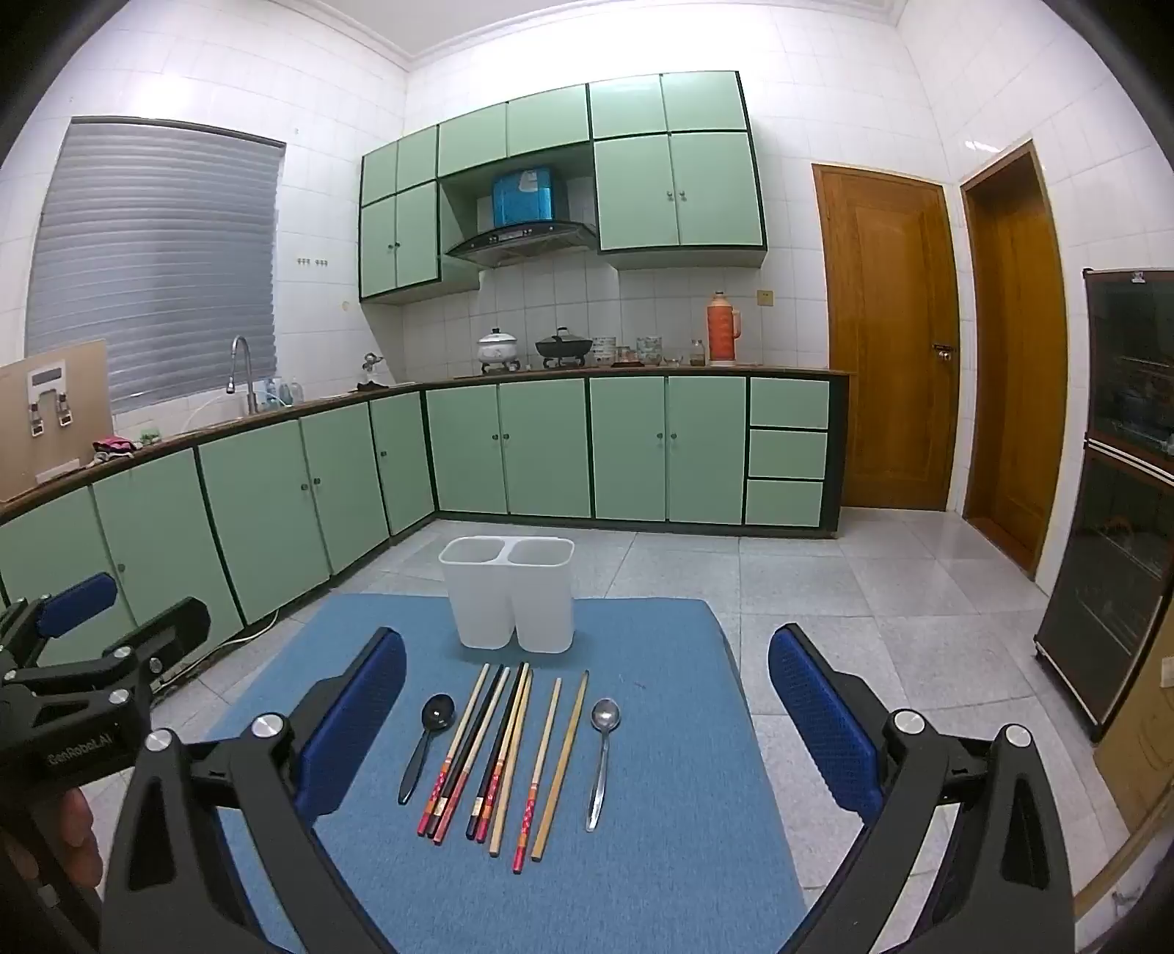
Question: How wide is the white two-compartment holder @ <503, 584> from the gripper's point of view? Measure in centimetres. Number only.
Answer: 13.8

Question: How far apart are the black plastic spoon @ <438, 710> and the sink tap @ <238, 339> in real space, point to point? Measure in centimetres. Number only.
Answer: 189.7

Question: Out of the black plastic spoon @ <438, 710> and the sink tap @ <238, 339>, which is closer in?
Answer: black plastic spoon

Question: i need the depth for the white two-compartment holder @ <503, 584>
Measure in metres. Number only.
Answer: 0.481

